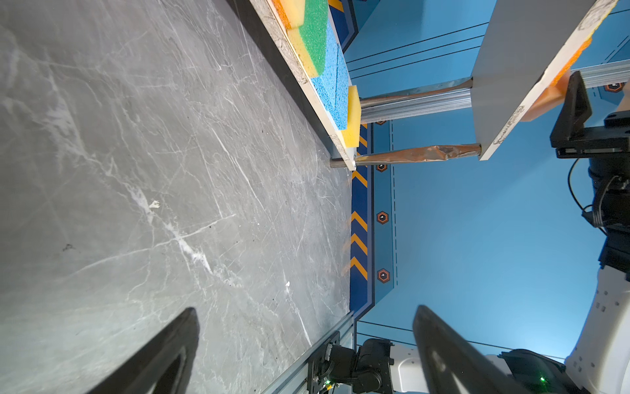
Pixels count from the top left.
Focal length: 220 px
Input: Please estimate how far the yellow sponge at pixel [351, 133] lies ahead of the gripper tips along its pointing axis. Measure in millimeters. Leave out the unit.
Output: 389
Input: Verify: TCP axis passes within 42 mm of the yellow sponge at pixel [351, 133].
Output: no
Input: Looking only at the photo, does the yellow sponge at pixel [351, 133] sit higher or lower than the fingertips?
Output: higher
